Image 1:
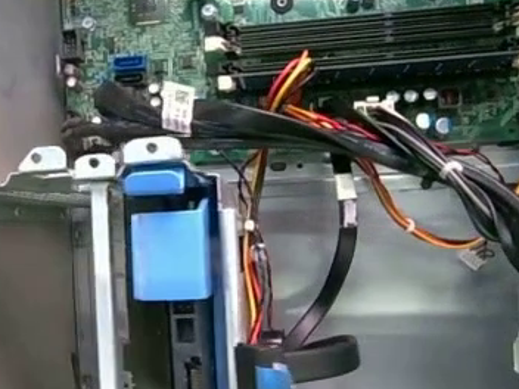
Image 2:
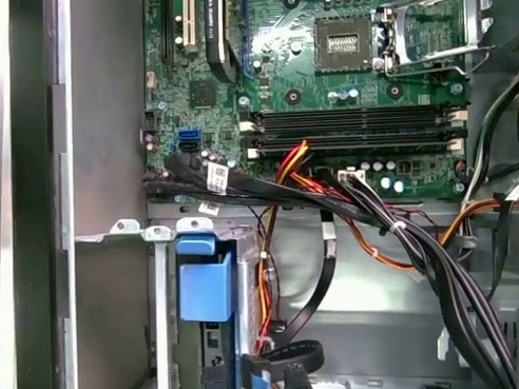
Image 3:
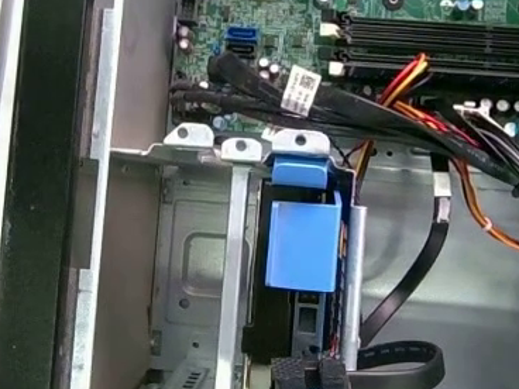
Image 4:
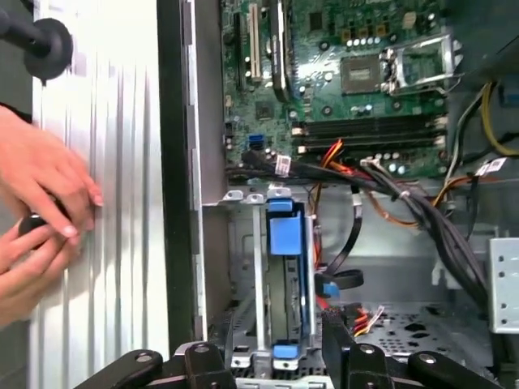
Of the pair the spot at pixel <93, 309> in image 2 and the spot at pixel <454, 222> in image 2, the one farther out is the spot at pixel <454, 222> in image 2.
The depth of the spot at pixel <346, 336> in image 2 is 13.2 inches.
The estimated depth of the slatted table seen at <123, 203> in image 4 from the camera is 16.8 inches.
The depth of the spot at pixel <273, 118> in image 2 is 12.7 inches.
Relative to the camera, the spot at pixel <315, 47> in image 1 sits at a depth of 12.1 inches.
